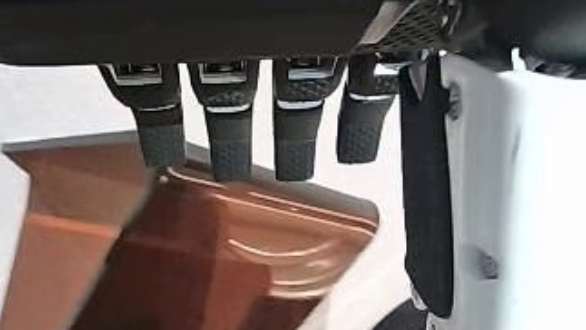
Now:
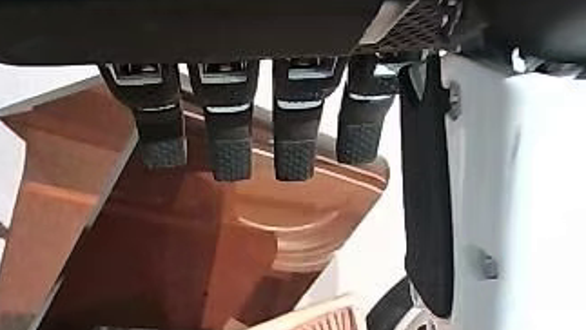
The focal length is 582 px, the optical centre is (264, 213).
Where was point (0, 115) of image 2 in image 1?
[4, 149]
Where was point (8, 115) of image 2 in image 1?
[11, 150]
